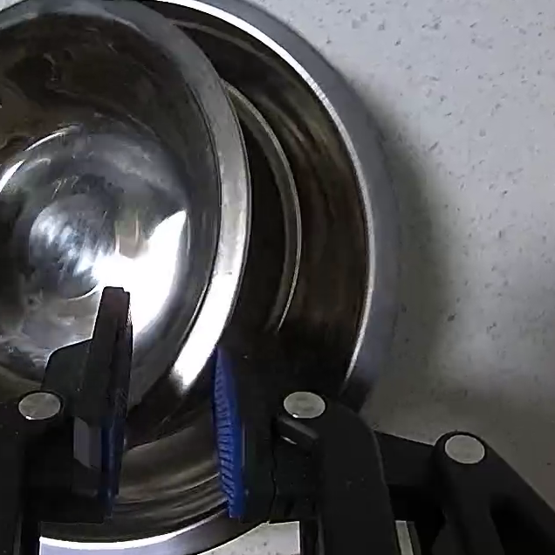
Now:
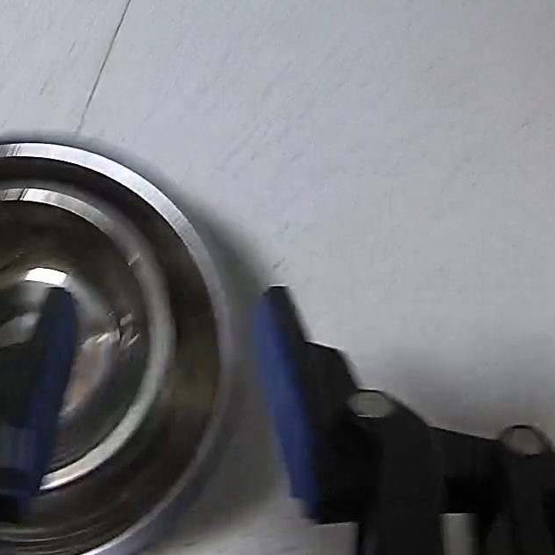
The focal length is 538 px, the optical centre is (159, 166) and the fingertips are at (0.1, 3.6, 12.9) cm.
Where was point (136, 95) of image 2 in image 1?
out of view
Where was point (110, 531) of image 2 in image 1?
[204, 496]
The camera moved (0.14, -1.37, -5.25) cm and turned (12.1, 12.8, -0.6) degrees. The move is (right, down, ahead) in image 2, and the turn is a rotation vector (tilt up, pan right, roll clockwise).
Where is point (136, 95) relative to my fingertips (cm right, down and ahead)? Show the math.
Match in image 1: out of view, so can't triangulate
Depth: about 29.8 cm
Right of the camera = (x - centre x) * depth / focal length = (136 - 159) * 29.8 / 538 = -1.3 cm
Down from the camera = (y - centre y) * depth / focal length = (95 - 166) * 29.8 / 538 = -3.9 cm
From the fingertips = (right, down, depth) - fingertips = (-1.3, -3.9, 29.8) - (0.1, 3.6, 12.9) = (-1.4, -7.5, 16.9) cm
Between the fingers? no
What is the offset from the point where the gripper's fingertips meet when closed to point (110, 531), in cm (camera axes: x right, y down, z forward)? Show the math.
Match in image 1: (204, 496)
Lens distortion: too large to triangulate
Depth: about 14.6 cm
Right of the camera: about -1.6 cm
Down from the camera: about 11.9 cm
From the fingertips = (right, down, depth) - fingertips = (-1.6, 11.9, 14.6) - (0.1, 3.6, 12.9) = (-1.7, 8.3, 1.7) cm
Between the fingers? no
